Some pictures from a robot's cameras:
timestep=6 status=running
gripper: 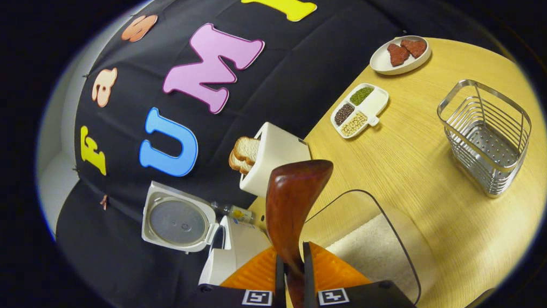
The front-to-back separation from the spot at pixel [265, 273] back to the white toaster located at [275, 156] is 307 millimetres.
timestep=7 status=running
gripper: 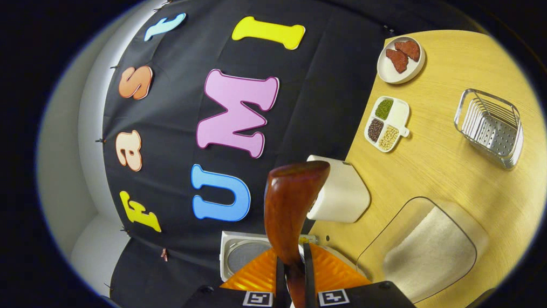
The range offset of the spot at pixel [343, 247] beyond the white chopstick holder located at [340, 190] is 77 millimetres.
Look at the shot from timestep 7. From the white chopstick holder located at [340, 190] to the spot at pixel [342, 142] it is 370 millimetres.
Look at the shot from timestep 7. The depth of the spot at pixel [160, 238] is 799 millimetres.
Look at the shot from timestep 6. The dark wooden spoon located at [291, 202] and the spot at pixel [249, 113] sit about 621 millimetres from each other.
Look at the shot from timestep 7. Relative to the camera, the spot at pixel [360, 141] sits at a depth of 533 millimetres.
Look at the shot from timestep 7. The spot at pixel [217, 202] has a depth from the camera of 813 millimetres.
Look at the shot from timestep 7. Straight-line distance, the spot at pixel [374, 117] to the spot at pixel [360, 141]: 115 millimetres.
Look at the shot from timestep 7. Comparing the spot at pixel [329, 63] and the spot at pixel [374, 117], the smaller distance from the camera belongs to the spot at pixel [374, 117].
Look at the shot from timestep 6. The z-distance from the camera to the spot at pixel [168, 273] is 772 millimetres.
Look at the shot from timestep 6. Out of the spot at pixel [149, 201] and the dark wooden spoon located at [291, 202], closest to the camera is the dark wooden spoon located at [291, 202].
